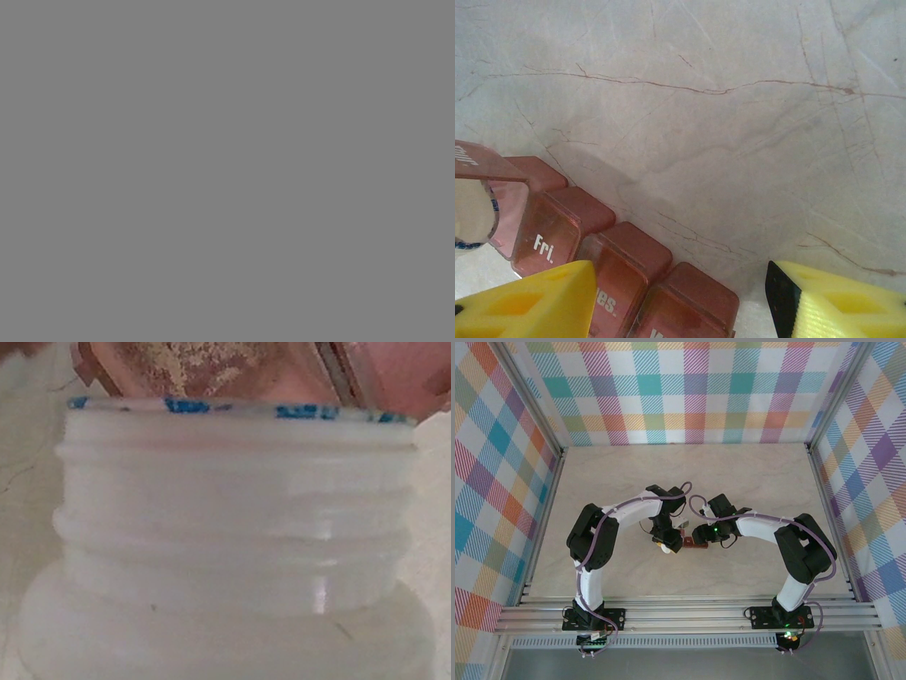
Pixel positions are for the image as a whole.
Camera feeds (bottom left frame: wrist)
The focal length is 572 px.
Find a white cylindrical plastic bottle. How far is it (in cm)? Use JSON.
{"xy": [222, 661], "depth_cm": 5.5}
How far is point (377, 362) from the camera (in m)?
0.076
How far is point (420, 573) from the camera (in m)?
0.136
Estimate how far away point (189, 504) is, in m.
0.056
